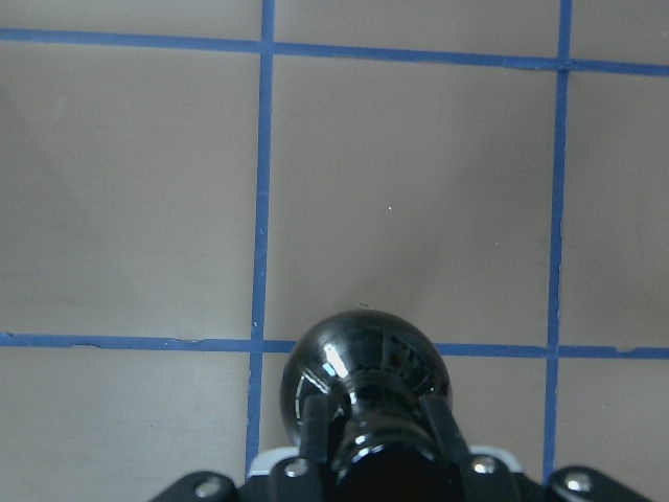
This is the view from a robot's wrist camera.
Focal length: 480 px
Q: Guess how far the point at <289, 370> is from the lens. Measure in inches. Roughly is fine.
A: 8 inches
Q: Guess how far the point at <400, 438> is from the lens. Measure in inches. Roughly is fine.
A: 5 inches
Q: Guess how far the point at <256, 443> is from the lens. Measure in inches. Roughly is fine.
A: 15 inches
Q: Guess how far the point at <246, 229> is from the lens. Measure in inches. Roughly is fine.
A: 15 inches
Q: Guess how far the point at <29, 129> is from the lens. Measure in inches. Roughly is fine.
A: 15 inches
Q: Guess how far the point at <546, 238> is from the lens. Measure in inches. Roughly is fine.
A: 16 inches
